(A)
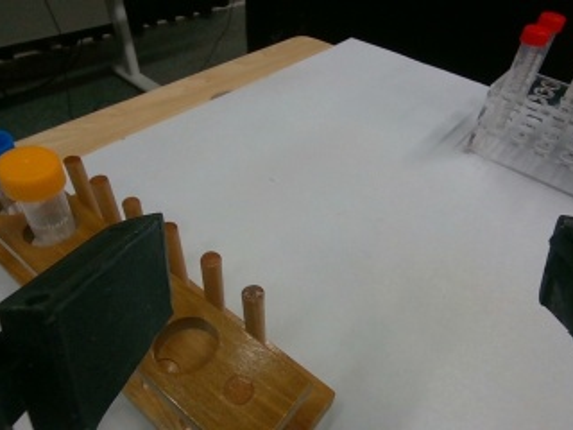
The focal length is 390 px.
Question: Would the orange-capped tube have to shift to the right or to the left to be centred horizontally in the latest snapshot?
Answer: right

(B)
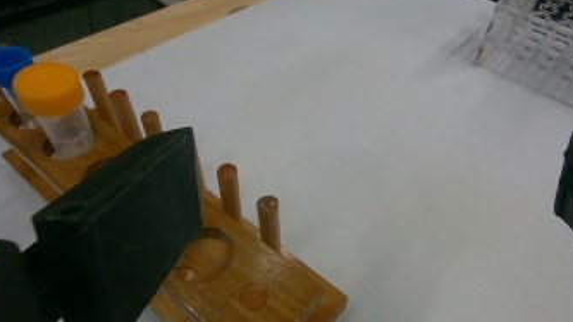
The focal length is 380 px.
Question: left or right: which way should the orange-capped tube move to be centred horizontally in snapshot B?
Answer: right

